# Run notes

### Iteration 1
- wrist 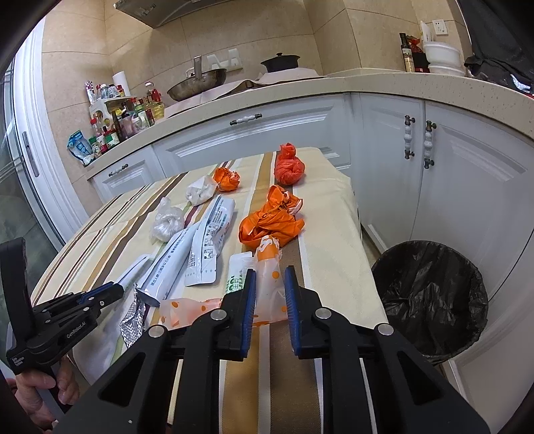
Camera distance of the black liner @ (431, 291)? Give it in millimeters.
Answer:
About 334 millimetres.
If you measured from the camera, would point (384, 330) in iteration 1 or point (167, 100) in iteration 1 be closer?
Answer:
It looks like point (384, 330) in iteration 1 is nearer.
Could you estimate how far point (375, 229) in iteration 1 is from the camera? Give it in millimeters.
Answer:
It's roughly 816 millimetres from the lens.

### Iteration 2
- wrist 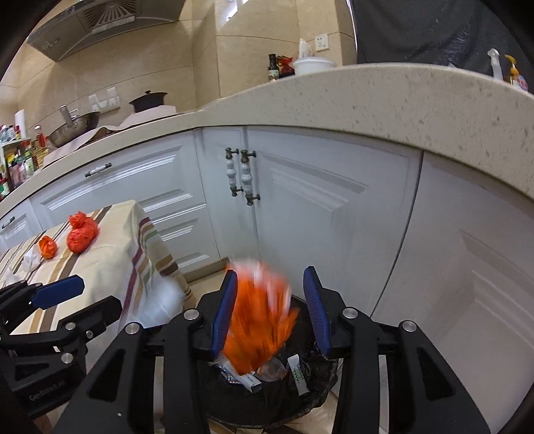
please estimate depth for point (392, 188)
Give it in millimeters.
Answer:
Depth: 165 millimetres.

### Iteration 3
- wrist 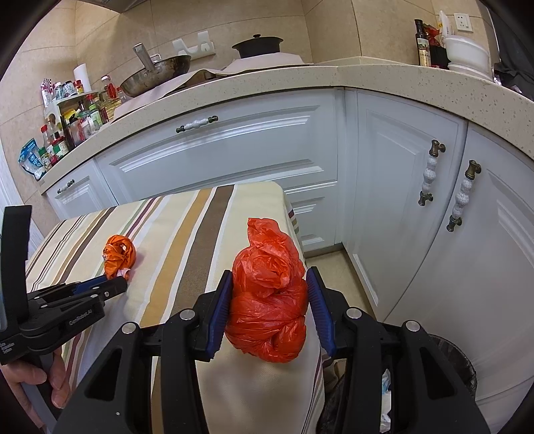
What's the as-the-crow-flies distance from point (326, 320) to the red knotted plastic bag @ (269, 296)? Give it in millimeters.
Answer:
That's roughly 35 millimetres.
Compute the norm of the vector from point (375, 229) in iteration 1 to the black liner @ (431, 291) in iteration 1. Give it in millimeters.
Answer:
Close to 510 millimetres.
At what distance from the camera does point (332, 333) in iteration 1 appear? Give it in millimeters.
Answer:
Roughly 66 millimetres.
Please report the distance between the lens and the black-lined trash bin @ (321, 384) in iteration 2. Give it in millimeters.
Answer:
Maybe 220 millimetres.
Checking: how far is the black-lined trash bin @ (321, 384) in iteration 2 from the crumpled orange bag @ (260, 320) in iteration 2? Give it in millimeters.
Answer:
Just about 198 millimetres.
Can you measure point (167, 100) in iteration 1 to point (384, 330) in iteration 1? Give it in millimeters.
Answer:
That's roughly 1353 millimetres.
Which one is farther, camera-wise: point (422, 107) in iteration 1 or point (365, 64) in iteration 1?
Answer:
The farther one is point (365, 64) in iteration 1.
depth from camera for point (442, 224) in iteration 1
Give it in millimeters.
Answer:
The depth is 373 millimetres.
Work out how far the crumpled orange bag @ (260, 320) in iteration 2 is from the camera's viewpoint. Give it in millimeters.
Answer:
134 millimetres or so.
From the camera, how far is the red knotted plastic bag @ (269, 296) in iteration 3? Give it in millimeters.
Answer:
Estimated at 100 millimetres.
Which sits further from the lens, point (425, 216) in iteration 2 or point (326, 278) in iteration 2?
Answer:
Point (326, 278) in iteration 2 lies farther out.
